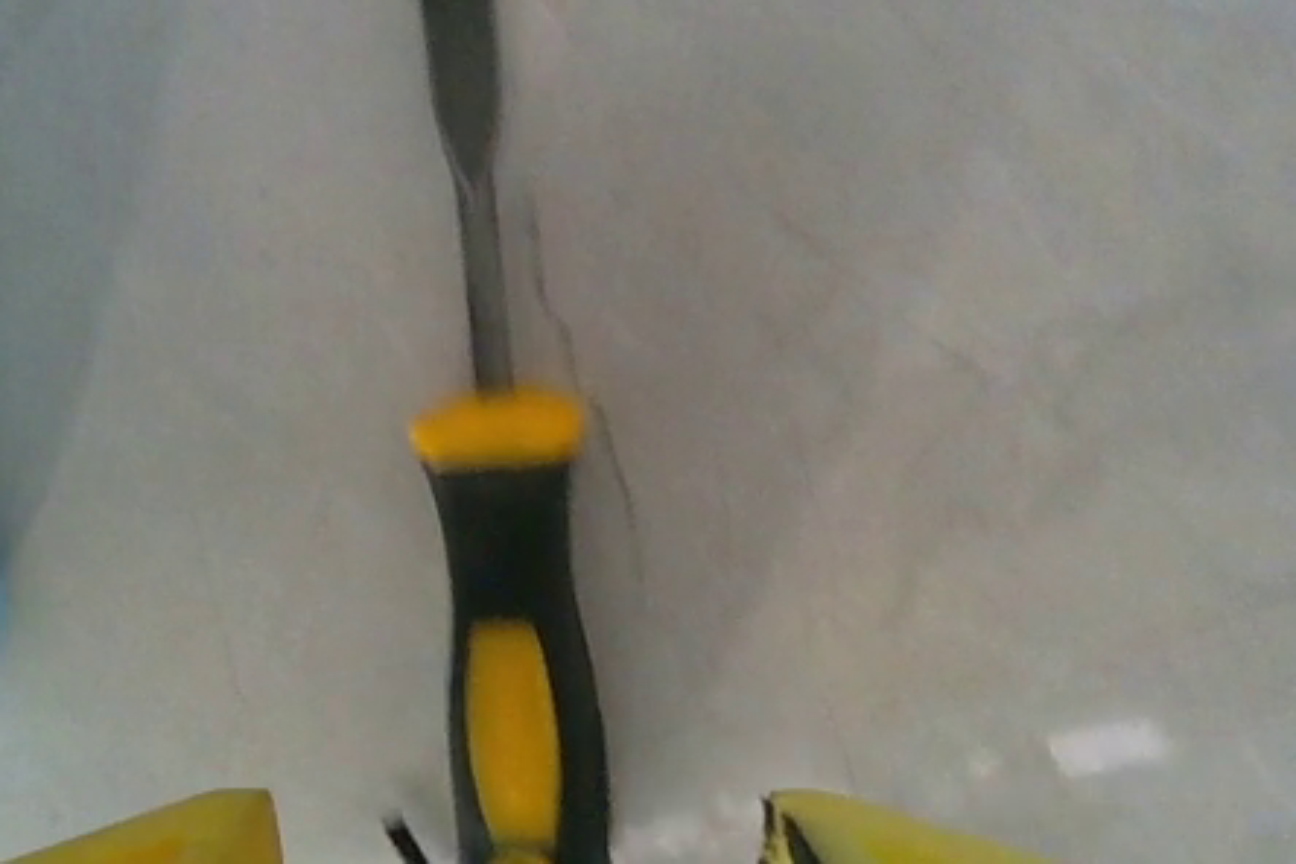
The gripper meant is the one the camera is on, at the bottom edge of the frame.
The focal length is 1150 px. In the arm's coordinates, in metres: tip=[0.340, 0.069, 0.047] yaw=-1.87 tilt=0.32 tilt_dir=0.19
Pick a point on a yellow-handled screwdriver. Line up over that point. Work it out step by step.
Yellow-handled screwdriver: pixel (515, 649)
Where the gripper would land: (549, 740)
Error right in the image ~ -0.004 m
Error up in the image ~ 0.009 m
Image right, in the arm's axes = (cos(yaw), sin(yaw)) = (cos(-1.87), sin(-1.87)) = (-0.295, -0.956)
Image up, in the arm's axes = (-sin(yaw), cos(yaw)) = (0.956, -0.295)
Move = error right * image right + error up * image up = -0.004 * (-0.295, -0.956) + 0.009 * (0.956, -0.295) = (0.010, 0.001) m
New position = tip + move = (0.340, 0.069) + (0.010, 0.001) = (0.350, 0.070) m
Distance to move = sqrt(0.010**2 + 0.001**2) = 0.010 m
Lined up already (within 0.02 m)? 0.010 < 0.02, so yes
